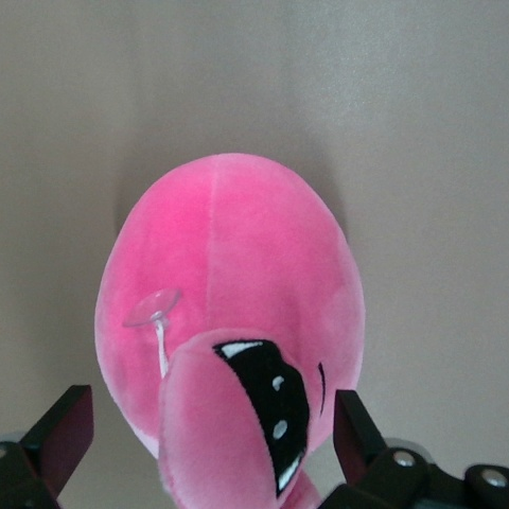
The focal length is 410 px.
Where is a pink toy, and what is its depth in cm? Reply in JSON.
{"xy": [232, 286], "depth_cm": 16.3}
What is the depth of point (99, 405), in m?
0.34
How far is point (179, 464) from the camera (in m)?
0.12
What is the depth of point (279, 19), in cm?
23.7
